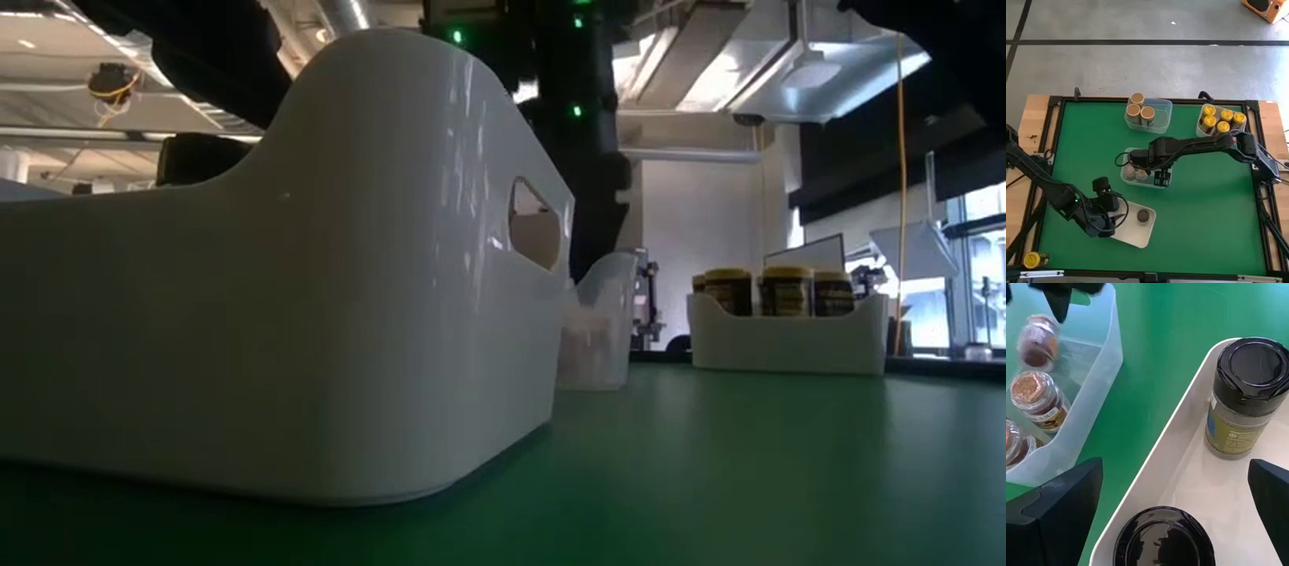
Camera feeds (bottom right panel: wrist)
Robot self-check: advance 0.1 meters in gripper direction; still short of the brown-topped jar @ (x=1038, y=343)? yep
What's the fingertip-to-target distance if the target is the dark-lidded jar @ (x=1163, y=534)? 0.028 meters
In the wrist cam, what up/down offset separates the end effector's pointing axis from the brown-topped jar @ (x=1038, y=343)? 0.046 meters up
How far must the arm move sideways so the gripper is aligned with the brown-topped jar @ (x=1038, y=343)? 0.128 meters left
